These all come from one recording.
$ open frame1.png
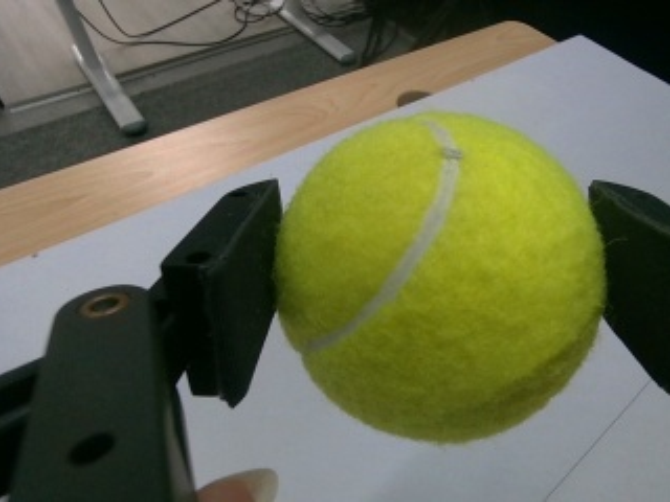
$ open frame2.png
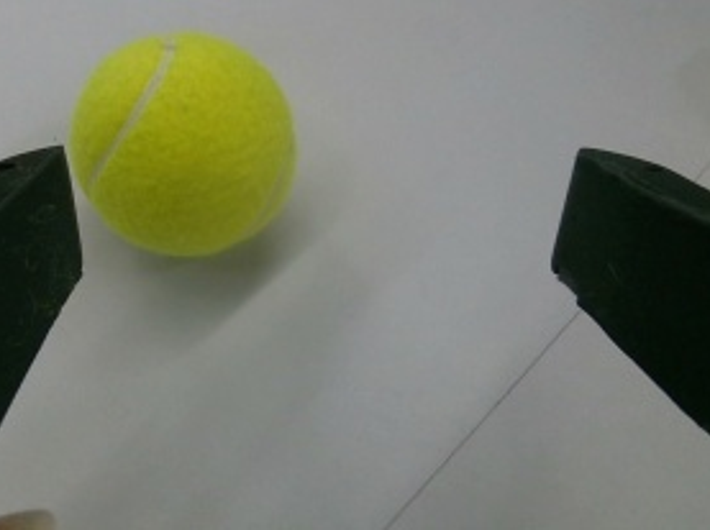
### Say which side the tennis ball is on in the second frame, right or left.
left

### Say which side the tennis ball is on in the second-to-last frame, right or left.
right

